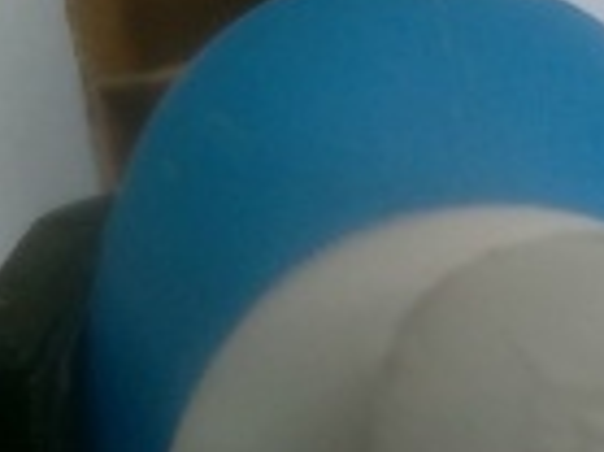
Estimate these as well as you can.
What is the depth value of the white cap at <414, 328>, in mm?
57 millimeters

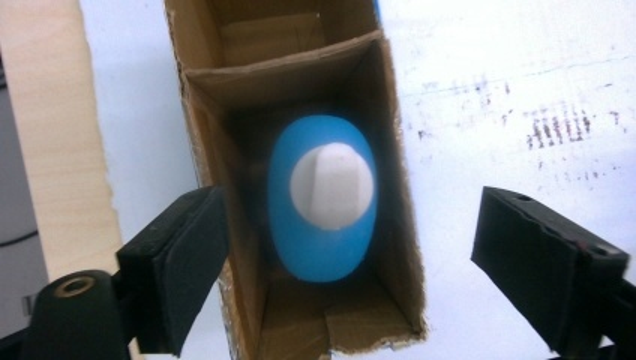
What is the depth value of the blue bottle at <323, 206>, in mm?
126 millimeters

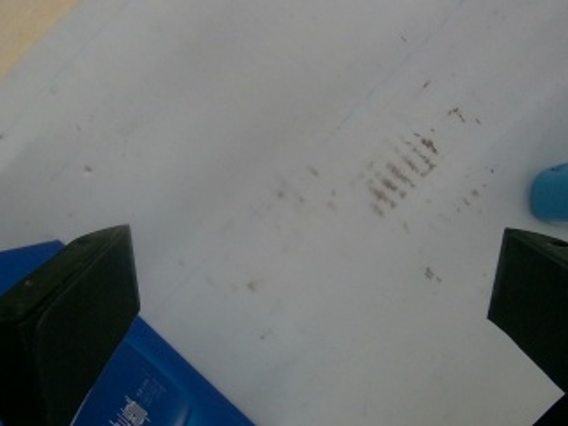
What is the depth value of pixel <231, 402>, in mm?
310 millimeters

